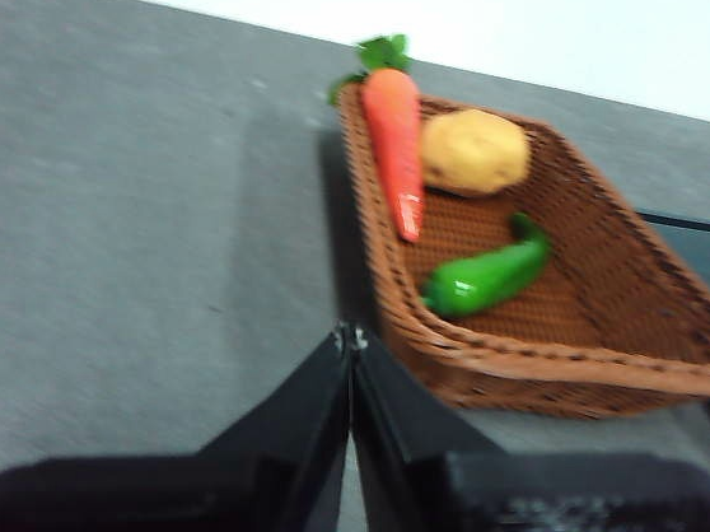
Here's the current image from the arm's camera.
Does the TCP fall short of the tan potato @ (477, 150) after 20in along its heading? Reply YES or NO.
NO
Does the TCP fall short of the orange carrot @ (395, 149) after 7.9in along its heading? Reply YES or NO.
YES
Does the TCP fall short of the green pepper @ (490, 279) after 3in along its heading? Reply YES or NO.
YES
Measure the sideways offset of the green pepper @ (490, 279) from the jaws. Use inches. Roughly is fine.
About 3in right.
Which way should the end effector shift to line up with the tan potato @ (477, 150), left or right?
That's right.
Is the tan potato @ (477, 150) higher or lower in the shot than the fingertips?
In the shot, the tan potato @ (477, 150) appears higher than the fingertips.
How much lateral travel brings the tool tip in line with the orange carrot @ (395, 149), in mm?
About 30mm right, I think.
